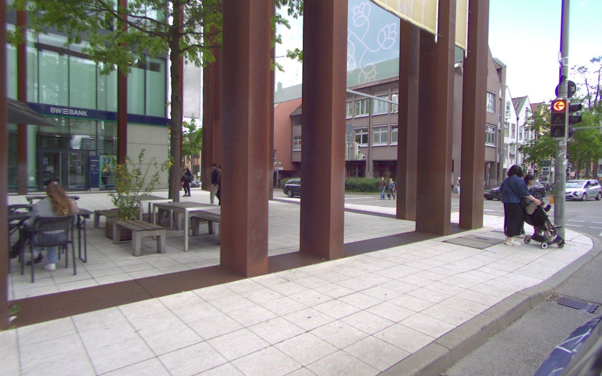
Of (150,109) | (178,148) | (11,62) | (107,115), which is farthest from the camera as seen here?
(150,109)

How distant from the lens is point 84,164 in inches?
752

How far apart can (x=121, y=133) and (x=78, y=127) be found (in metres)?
3.30

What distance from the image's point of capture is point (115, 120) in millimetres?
19971

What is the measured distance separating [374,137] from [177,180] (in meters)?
33.3

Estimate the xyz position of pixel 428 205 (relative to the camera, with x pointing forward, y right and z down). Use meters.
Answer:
(8.65, 3.19, 0.42)

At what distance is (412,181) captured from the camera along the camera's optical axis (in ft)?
36.0

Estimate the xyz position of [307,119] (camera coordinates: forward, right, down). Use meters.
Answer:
(6.00, 0.12, -1.16)

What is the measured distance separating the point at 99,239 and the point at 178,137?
4358 millimetres

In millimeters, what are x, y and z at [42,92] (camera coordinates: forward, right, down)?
(18230, -14159, -5055)

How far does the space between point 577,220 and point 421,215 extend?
25.7 ft

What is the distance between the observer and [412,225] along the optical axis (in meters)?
9.53

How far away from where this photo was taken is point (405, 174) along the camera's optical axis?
35.7ft

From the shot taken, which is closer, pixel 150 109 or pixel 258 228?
pixel 258 228

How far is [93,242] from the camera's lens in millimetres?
6726

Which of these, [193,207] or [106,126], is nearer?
[193,207]

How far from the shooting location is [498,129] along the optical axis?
38862 millimetres

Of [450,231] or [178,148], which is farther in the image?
[178,148]

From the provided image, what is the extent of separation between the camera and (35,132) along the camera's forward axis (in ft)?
58.3

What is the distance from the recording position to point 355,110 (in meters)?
42.7

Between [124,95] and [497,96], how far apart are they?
123 feet

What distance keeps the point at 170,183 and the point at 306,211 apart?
19.9 ft

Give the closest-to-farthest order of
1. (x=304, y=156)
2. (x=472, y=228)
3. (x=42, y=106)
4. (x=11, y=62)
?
(x=11, y=62)
(x=304, y=156)
(x=472, y=228)
(x=42, y=106)
